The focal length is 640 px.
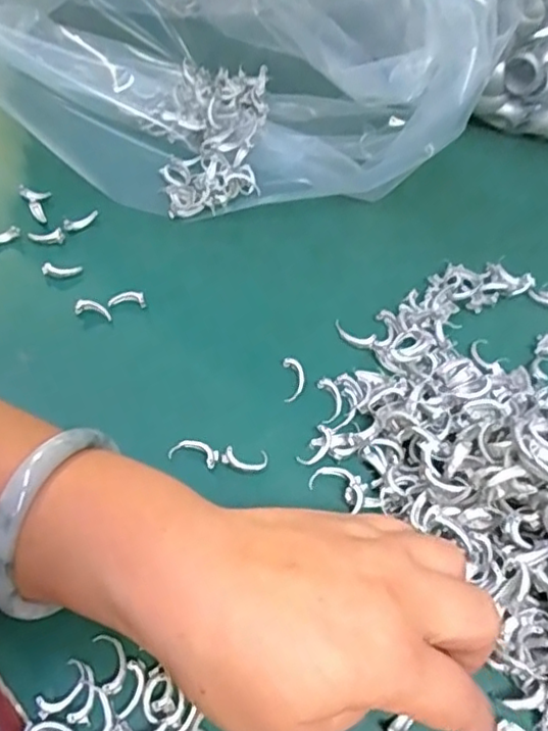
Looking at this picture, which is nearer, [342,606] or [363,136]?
[342,606]

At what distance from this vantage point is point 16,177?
0.372 m

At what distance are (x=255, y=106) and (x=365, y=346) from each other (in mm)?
186

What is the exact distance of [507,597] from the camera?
0.821 ft

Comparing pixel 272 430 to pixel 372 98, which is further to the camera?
pixel 372 98

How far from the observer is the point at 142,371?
31.2 centimetres

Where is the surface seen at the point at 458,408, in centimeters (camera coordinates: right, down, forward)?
(8.3, 2.0, 29.3)

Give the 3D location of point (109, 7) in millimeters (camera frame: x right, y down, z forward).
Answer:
(-123, -266, 467)

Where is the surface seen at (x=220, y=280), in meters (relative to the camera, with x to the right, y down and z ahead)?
(-0.030, -0.047, 0.350)

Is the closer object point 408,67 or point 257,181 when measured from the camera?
point 408,67

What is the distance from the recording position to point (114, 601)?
19.1 centimetres

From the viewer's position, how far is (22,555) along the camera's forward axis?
0.646 ft

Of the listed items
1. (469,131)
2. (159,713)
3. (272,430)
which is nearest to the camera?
(159,713)

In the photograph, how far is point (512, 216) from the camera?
1.347ft

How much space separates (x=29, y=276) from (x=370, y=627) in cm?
25.2

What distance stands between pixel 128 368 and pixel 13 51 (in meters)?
0.215

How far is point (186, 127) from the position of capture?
0.406 meters

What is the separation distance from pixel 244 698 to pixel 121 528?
2.43 inches

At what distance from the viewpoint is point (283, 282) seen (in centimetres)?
35.6

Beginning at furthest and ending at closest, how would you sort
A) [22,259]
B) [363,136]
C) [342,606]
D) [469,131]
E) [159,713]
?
[469,131], [363,136], [22,259], [159,713], [342,606]

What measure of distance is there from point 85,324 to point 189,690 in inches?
7.66

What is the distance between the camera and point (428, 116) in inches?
13.47

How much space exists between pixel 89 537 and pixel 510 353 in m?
0.245
